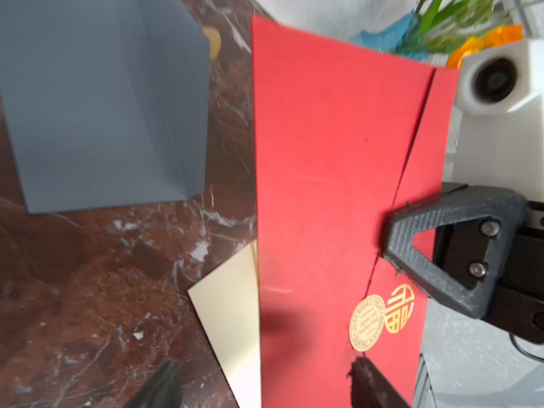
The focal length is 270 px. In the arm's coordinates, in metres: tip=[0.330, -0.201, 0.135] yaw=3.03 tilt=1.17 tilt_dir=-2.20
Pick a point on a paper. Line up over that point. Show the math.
Paper: at (224, 295)
Spot straight below the gripper: (256, 371)
Gap right in the image ≈ 0.083 m (measured parallel to the ground, though from here the point appears left of the landing spot)
Gap up in the image ≈ 0.054 m
Image right, in the arm's axes = (cos(yaw), sin(yaw)) = (cos(3.03), sin(3.03)) = (-0.994, 0.111)
Image up, in the arm's axes = (-sin(yaw), cos(yaw)) = (-0.111, -0.994)
Move = gap right × image right + gap up × image up = 0.083 × (-0.994, 0.111) + 0.054 × (-0.111, -0.994) = (-0.088, -0.044) m
New position = tip + move = (0.330, -0.201) + (-0.088, -0.044) = (0.242, -0.245) m
Distance to move = √((-0.088)² + (-0.044)²) = 0.098 m
Lined up before the move (within 0.02 m)? 0.098 ≥ 0.02, so no
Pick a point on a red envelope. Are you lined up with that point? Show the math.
Red envelope: at (353, 108)
Spot straight below the gripper: (256, 371)
Gap right in the image ≈ -0.006 m (measured parallel to the ground, though from here the point appears right of the landing spot)
Gap up in the image ≈ 0.081 m
Image right, in the arm's axes = (cos(yaw), sin(yaw)) = (cos(3.03), sin(3.03)) = (-0.994, 0.111)
Image up, in the arm's axes = (-sin(yaw), cos(yaw)) = (-0.111, -0.994)
Move = gap right × image right + gap up × image up = -0.006 × (-0.994, 0.111) + 0.081 × (-0.111, -0.994) = (-0.003, -0.081) m
New position = tip + move = (0.330, -0.201) + (-0.003, -0.081) = (0.327, -0.282) m
Distance to move = √((-0.003)² + (-0.081)²) = 0.081 m
Lined up (within 0.02 m)? 0.081 ≥ 0.02, so no
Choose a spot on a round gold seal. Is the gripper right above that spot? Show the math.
Round gold seal: at (367, 322)
Spot straight below the gripper: (256, 371)
Gap right in the image ≈ 0.049 m
Gap up in the image ≈ 0.018 m
Image right, in the arm's axes = (cos(yaw), sin(yaw)) = (cos(3.03), sin(3.03)) = (-0.994, 0.111)
Image up, in the arm's axes = (-sin(yaw), cos(yaw)) = (-0.111, -0.994)
Move = gap right × image right + gap up × image up = 0.049 × (-0.994, 0.111) + 0.018 × (-0.111, -0.994) = (-0.051, -0.012) m
New position = tip + move = (0.330, -0.201) + (-0.051, -0.012) = (0.279, -0.213) m
Distance to move = √((-0.051)² + (-0.012)²) = 0.052 m
Lined up (within 0.02 m)? 0.052 ≥ 0.02, so no
